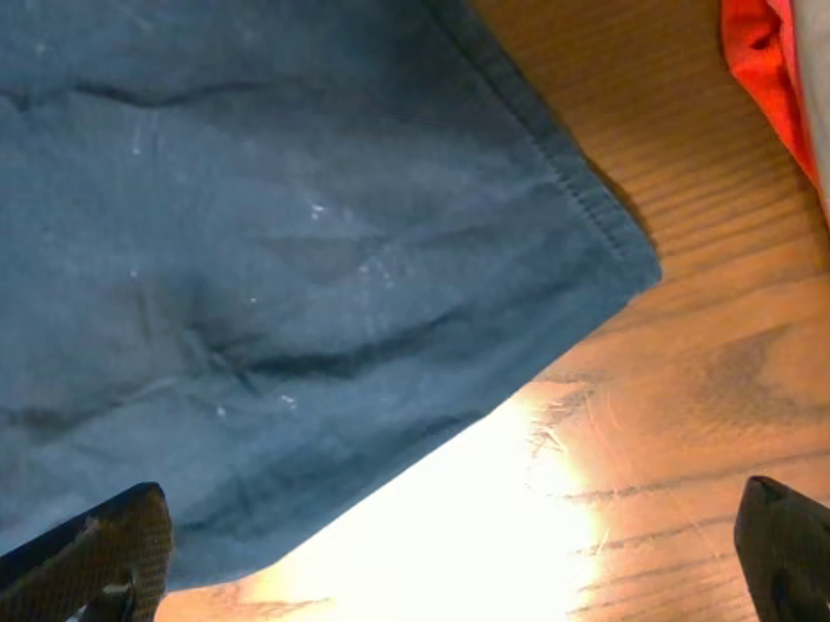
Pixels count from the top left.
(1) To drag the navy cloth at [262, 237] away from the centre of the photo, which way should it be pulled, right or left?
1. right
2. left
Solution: 2
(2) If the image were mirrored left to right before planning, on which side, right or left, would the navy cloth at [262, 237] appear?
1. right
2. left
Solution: 1
